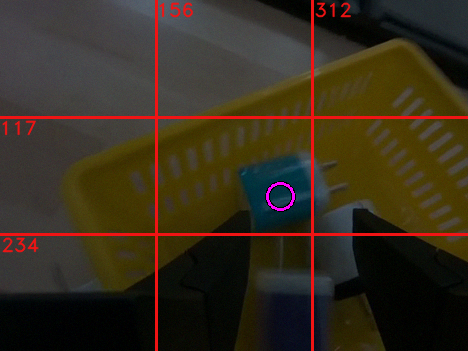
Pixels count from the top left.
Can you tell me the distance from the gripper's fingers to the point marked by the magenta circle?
2.6 centimetres
